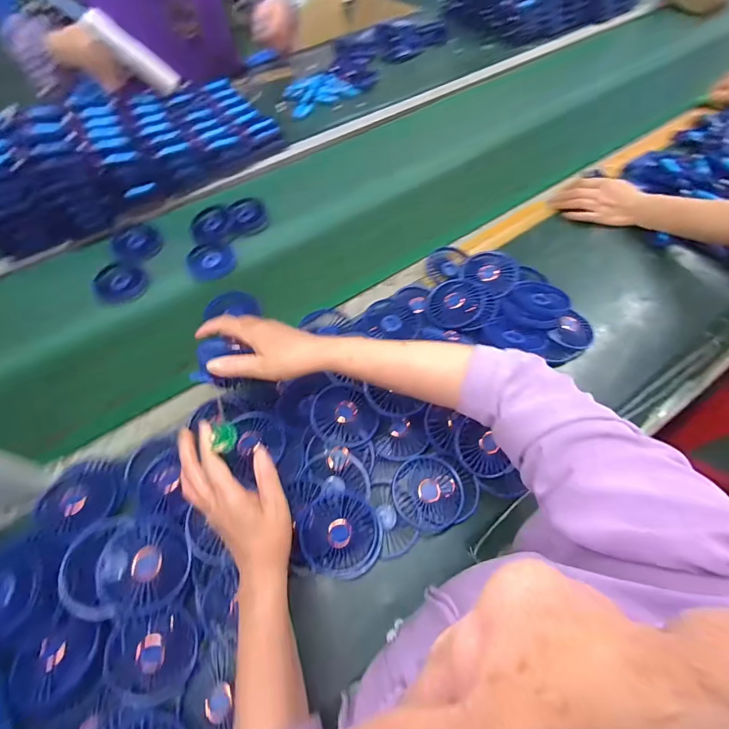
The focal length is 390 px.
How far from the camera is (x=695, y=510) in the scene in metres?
0.215

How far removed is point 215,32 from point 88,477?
40.92 inches

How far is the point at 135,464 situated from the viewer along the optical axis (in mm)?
517

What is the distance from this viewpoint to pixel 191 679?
1.328 ft

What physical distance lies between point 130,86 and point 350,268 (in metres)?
0.621

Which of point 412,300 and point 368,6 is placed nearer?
point 412,300

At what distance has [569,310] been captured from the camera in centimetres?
60.9

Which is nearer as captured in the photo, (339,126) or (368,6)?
(339,126)

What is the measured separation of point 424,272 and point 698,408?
0.822 meters

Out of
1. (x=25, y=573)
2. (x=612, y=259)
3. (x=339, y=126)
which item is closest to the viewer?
(x=25, y=573)

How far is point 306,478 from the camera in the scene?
49.0 centimetres

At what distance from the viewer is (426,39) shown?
3.506 ft

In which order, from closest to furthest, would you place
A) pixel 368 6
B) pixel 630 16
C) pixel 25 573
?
pixel 25 573, pixel 630 16, pixel 368 6

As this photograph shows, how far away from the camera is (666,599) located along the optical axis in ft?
0.649

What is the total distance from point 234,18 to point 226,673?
50.01 inches

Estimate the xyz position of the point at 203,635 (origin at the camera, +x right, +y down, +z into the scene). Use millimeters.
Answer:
(-172, 289, 421)

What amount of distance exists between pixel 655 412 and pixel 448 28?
113.2 cm

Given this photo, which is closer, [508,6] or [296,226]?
[296,226]

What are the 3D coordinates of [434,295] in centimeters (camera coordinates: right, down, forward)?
(11.0, -10.9, 61.8)

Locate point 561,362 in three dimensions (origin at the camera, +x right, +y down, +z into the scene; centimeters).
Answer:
(29.1, -0.3, 58.0)

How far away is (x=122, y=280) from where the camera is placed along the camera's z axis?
674mm

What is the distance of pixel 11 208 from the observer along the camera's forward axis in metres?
0.630

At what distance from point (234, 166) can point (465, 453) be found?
72.3cm
